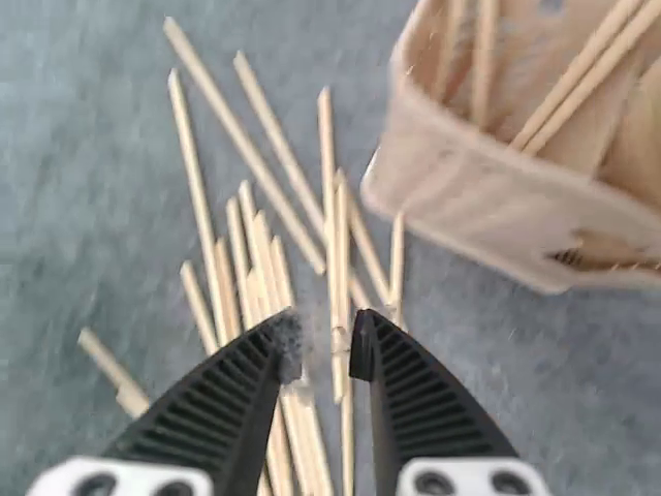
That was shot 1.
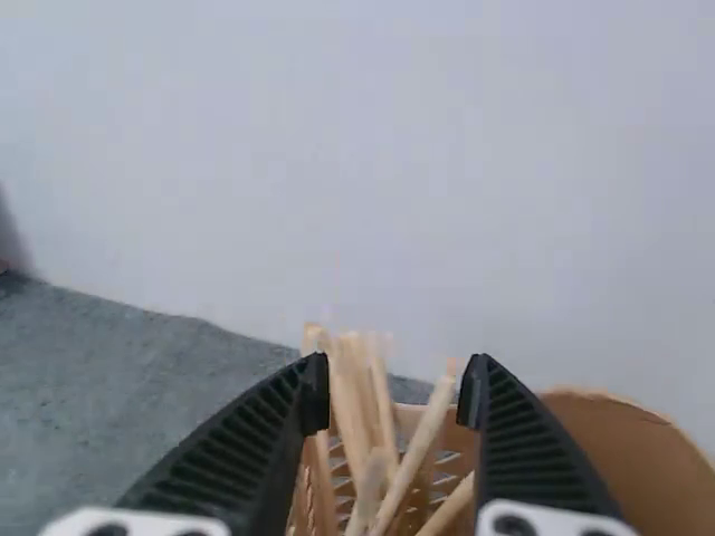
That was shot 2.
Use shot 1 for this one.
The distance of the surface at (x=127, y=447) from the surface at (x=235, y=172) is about 0.230m.
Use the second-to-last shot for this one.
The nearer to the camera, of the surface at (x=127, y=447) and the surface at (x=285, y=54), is the surface at (x=127, y=447).
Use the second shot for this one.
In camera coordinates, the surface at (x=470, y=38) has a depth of 0.274m.
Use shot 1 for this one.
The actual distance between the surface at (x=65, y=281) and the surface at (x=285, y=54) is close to 0.199m.
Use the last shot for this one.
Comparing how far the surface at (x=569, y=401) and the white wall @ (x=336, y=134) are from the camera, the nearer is the surface at (x=569, y=401).
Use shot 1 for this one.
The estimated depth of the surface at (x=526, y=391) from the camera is 0.279m.
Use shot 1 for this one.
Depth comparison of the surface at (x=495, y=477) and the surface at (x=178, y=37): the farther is the surface at (x=178, y=37).
